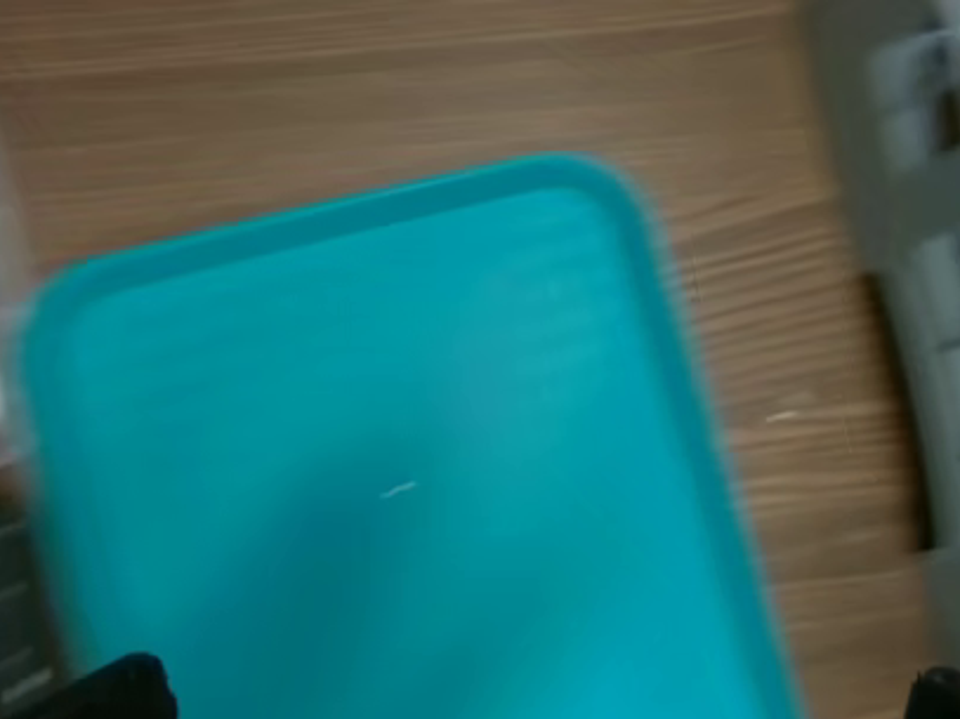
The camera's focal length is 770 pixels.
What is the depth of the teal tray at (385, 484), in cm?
36.0
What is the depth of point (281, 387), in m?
0.36
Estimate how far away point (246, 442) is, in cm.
36.1
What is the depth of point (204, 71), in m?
0.37
